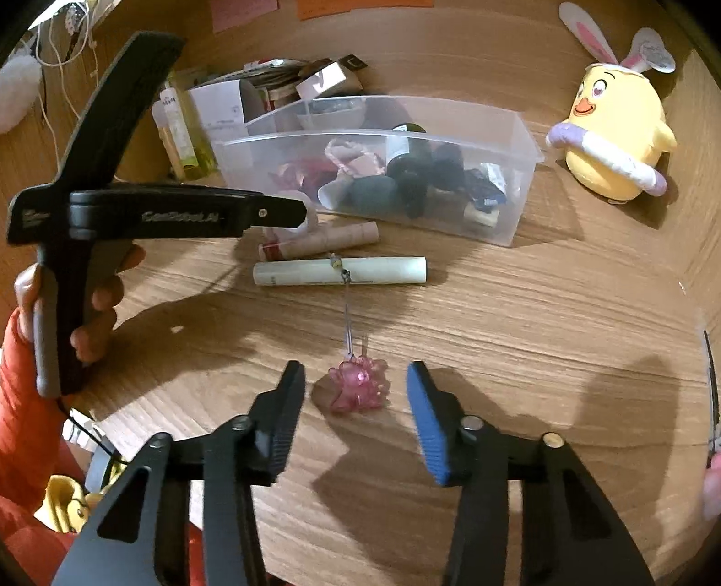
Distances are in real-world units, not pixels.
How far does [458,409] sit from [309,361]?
0.268 feet

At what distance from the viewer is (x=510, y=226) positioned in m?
0.173

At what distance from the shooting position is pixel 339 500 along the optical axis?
0.092m

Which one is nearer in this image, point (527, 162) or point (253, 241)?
point (527, 162)

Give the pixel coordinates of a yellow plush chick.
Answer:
(615, 129)

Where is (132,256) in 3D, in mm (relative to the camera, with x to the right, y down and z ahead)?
(-125, -21, 117)

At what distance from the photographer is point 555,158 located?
310 millimetres

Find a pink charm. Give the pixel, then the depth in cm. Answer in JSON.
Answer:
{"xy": [359, 384], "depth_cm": 12.6}

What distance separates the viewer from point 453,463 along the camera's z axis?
62mm

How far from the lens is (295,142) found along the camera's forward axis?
182mm

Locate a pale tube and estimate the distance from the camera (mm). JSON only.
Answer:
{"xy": [386, 270], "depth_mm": 161}

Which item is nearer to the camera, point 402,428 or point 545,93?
point 402,428

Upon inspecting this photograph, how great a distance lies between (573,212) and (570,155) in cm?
8.3

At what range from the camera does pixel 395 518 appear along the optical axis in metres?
0.085

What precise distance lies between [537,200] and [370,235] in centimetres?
18.1

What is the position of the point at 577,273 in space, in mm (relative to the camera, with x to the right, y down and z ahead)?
(159, -16, 163)

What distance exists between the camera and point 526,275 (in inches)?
6.52

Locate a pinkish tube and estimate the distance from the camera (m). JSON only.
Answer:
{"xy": [320, 241], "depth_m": 0.189}

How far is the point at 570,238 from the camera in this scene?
0.618 ft

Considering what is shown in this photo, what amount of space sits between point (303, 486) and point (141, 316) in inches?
7.10

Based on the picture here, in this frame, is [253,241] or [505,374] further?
[253,241]
